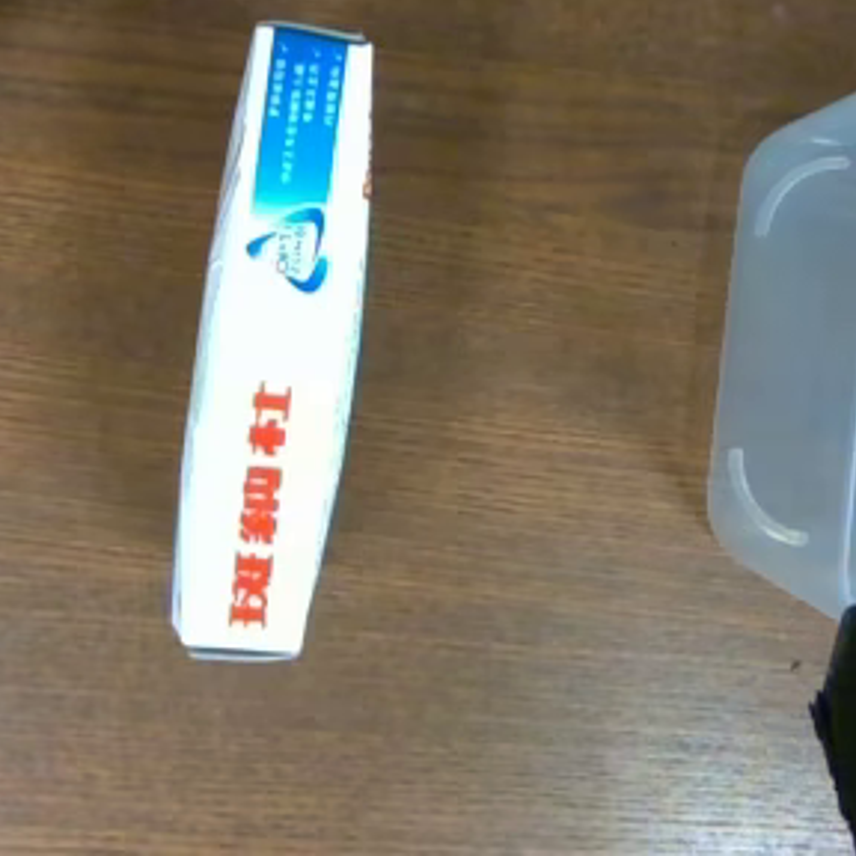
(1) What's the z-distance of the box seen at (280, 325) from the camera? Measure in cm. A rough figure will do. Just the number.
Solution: 19
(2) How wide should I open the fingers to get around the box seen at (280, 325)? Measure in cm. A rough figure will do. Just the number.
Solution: 3
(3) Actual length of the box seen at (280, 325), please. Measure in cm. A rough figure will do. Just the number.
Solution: 12
